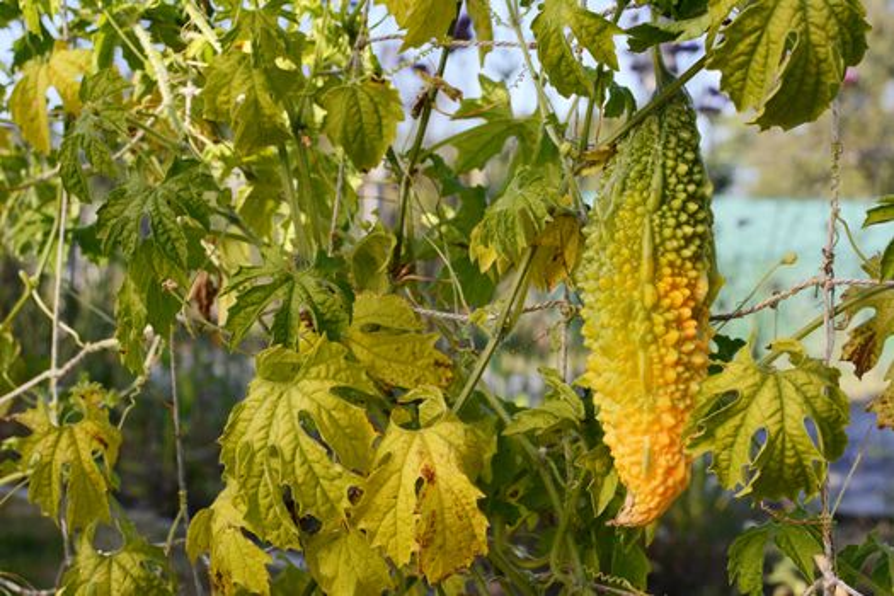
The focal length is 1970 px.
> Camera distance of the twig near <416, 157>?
106.8 centimetres.
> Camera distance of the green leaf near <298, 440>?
92.0 centimetres.
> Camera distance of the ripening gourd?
81.4 centimetres.
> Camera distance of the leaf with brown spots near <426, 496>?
91.4 centimetres.
